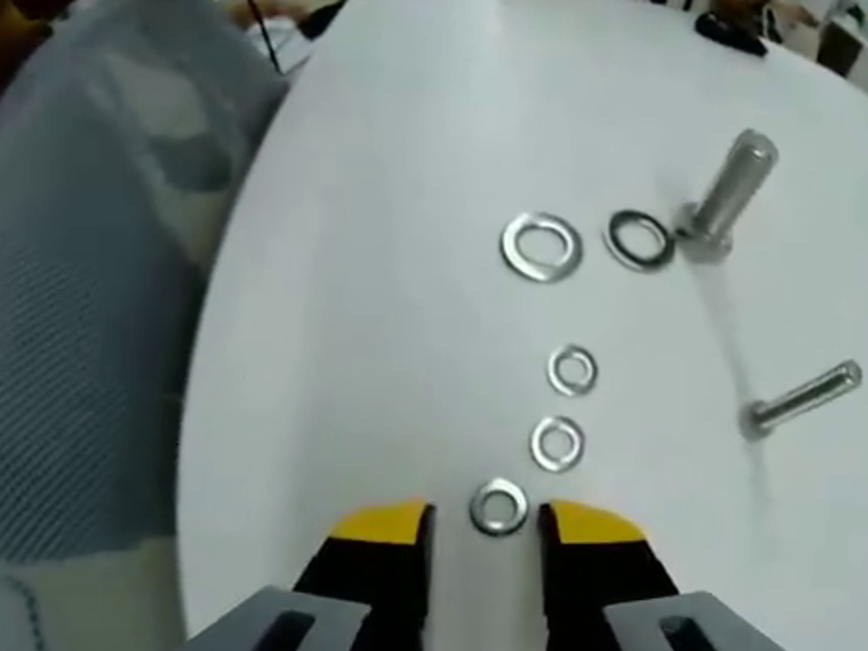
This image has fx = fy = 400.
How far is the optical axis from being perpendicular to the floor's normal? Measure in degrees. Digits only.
63
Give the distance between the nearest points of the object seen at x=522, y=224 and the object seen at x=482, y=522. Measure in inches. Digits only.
3
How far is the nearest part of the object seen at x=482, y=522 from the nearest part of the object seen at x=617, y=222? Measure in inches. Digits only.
4
